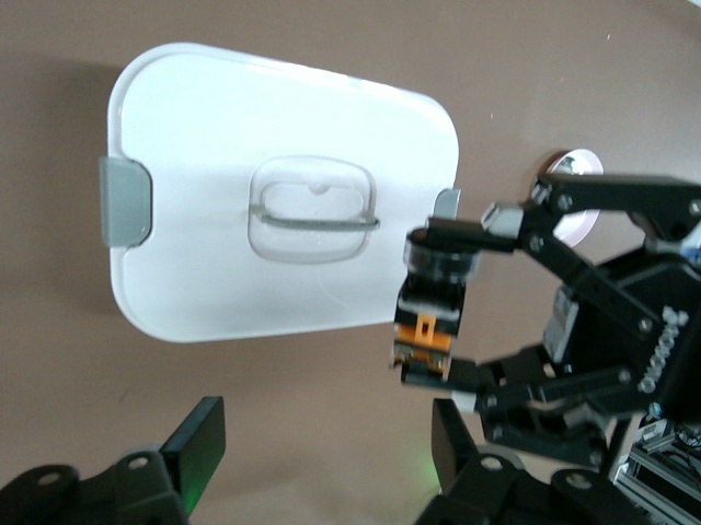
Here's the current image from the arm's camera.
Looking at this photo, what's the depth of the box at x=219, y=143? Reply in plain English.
The z-distance from the camera to the box at x=219, y=143 is 33.4 cm.
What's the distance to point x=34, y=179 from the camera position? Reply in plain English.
Point x=34, y=179 lies at roughly 40.6 cm from the camera.
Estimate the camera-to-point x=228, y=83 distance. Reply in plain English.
Looking through the camera, point x=228, y=83 is about 32.4 cm away.
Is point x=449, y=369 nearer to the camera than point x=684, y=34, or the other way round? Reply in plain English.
For point x=684, y=34 versus point x=449, y=369, closer to the camera is point x=449, y=369.
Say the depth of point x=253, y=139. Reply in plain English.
From the viewpoint of this photo, point x=253, y=139 is 34.6 cm away.
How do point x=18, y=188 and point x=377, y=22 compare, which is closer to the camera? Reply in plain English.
Between point x=377, y=22 and point x=18, y=188, the nearer to the camera turns out to be point x=18, y=188.
